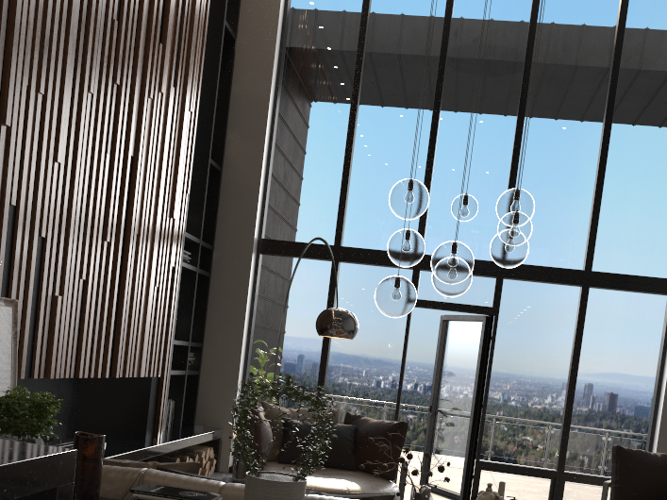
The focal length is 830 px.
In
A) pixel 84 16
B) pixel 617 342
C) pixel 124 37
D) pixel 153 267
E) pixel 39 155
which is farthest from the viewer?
pixel 617 342

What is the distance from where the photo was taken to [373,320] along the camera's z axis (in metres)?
8.79

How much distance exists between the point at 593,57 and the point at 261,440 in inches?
209

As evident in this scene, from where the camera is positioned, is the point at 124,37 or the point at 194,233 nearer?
the point at 124,37

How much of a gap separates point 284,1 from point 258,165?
1747 millimetres

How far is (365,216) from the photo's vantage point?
8964 mm

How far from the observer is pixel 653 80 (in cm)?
875

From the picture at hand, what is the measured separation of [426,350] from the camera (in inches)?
1016

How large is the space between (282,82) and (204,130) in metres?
1.21

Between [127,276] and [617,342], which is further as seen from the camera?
[617,342]

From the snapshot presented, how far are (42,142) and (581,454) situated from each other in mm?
6031

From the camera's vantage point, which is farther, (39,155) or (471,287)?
(471,287)

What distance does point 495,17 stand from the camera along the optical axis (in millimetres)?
9070

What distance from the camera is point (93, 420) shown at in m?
6.60

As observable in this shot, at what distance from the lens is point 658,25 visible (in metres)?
8.82

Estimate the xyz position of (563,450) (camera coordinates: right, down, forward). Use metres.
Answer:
(2.35, 2.02, 8.22)

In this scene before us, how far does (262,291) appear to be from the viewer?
9004 millimetres

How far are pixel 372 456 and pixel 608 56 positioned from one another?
4.84 meters

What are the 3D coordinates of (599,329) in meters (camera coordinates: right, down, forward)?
(2.71, 0.81, 8.45)

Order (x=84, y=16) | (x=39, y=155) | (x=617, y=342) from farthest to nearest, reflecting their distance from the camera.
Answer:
1. (x=617, y=342)
2. (x=84, y=16)
3. (x=39, y=155)

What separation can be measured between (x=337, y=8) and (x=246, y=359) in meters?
3.82

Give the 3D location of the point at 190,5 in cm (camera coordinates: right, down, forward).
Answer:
(-117, -194, 719)

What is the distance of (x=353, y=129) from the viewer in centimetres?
900
